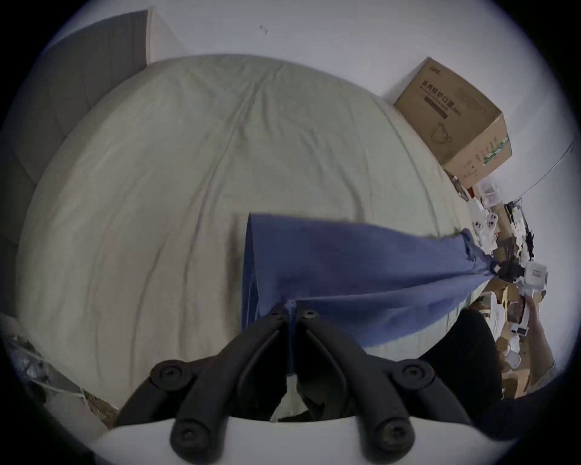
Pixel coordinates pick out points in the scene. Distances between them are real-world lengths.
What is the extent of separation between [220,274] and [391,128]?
0.71m

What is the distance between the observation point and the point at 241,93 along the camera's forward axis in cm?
30.3

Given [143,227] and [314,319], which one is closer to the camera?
[314,319]

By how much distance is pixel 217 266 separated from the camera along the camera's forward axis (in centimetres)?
15.7

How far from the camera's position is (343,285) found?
6.67 inches

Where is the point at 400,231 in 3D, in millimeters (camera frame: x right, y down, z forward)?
(184, -3, 252)

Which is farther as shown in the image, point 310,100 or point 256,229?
point 310,100

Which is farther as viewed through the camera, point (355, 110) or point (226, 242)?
point (355, 110)

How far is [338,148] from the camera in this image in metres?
0.30

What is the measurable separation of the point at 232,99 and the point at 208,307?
38.5cm

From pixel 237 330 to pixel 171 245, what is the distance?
10.6cm

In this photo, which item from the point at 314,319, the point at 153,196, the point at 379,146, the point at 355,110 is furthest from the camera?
the point at 355,110

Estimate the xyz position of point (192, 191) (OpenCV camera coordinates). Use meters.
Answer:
(-0.116, -0.050, 0.179)

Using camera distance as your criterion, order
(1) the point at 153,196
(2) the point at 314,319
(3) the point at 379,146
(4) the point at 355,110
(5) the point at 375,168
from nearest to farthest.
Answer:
1. (2) the point at 314,319
2. (1) the point at 153,196
3. (5) the point at 375,168
4. (3) the point at 379,146
5. (4) the point at 355,110

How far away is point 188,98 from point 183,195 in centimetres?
28.1

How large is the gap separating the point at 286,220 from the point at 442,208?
19.15 inches

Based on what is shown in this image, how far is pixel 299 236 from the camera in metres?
0.19

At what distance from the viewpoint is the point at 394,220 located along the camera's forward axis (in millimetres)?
263

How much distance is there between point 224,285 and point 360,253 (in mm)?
155

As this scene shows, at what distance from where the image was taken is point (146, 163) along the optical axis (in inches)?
6.77

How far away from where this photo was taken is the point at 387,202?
0.903ft

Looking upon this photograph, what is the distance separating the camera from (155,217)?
0.15 m

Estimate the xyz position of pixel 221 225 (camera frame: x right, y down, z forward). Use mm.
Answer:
(-74, -8, 174)
